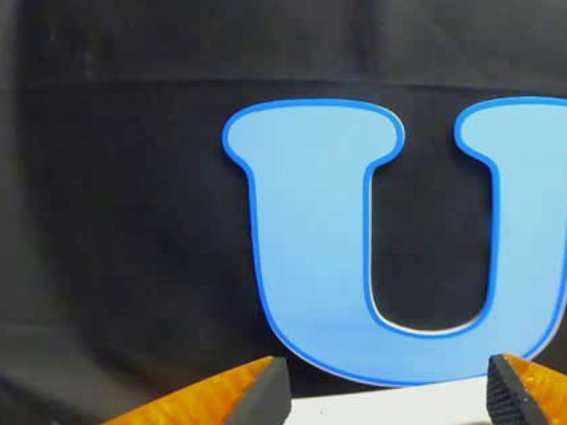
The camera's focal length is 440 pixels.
How far back from the lens is the spot at pixel <181, 36>?
A: 1636 millimeters B: 810 millimeters C: 401 millimeters D: 3306 millimeters
C: 401 millimeters

I'd like the distance from the camera to the spot at pixel <265, 290>.
A: 205 millimeters B: 415 millimeters
B: 415 millimeters

Let me know the depth of the spot at pixel <39, 265>.
A: 341 millimeters B: 909 millimeters C: 557 millimeters
C: 557 millimeters

Out of the spot at pixel <142, 388> and the spot at pixel <467, 170>, which one is the farther away?
A: the spot at pixel <467, 170> B: the spot at pixel <142, 388>
B: the spot at pixel <142, 388>

Figure out the depth difference between the spot at pixel <281, 217> and the closer spot at pixel <508, 95>
A: 96 millimeters B: 60 millimeters
A: 96 millimeters

How far apart, point to point, are the spot at pixel <265, 290> and the spot at pixel <467, 170>?
A: 148 millimeters B: 96 millimeters C: 229 millimeters D: 62 millimeters
C: 229 millimeters

